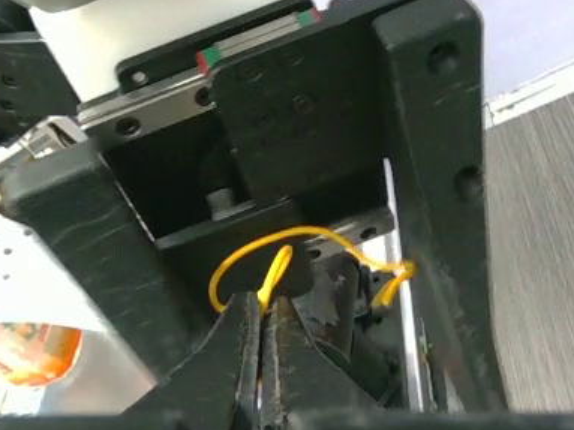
(1) Quick one: depth of point (x=340, y=325)?
Solution: 38.8cm
(2) Please determine how far apart point (x=62, y=93) and point (x=352, y=66) are.
Solution: 12.2cm
(3) Can you tell how far point (x=352, y=66) is from the camera?
Solution: 15.0cm
(4) How far away from the viewer does point (x=62, y=93) sit?
Solution: 22.7cm
